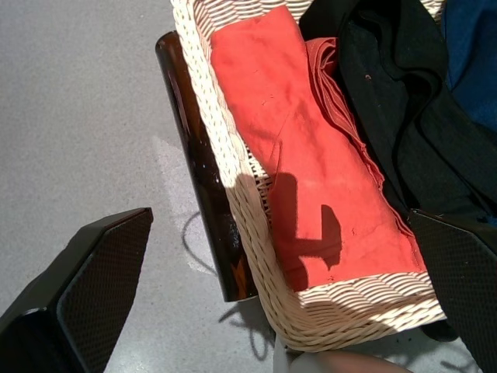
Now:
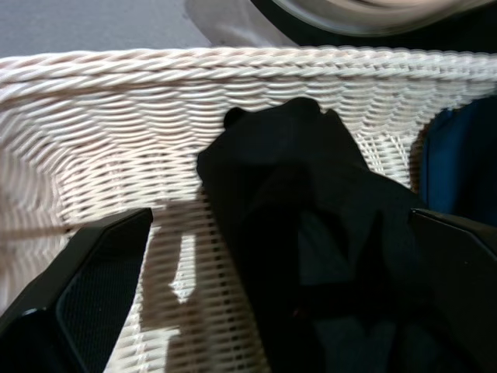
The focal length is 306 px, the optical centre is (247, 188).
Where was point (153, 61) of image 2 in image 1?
out of view
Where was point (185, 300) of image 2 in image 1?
hidden
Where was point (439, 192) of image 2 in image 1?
[452, 37]
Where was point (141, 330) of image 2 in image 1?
hidden
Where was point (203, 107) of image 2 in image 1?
out of view
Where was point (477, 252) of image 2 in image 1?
on the gripper
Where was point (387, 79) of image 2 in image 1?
out of view
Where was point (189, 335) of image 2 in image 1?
hidden
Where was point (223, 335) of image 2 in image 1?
hidden
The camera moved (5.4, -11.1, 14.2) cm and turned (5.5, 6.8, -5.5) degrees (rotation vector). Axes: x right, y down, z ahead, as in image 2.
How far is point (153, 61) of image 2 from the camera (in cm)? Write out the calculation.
In image 1: out of view, so can't triangulate
Depth ≈ 14.5 cm
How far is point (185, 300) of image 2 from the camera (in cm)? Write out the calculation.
In image 1: hidden, so can't triangulate
Depth ≈ 17.5 cm
